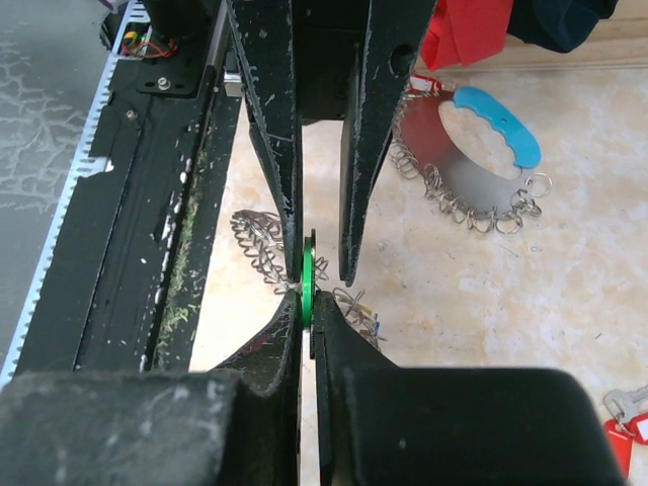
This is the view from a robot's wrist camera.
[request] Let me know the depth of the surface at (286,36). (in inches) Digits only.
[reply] 4.5
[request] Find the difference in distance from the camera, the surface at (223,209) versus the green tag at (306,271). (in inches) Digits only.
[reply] 10.3
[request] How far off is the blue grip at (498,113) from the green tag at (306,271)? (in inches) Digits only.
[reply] 14.6
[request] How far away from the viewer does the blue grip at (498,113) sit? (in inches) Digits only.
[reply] 16.5
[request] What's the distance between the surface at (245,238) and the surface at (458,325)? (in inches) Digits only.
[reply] 8.5
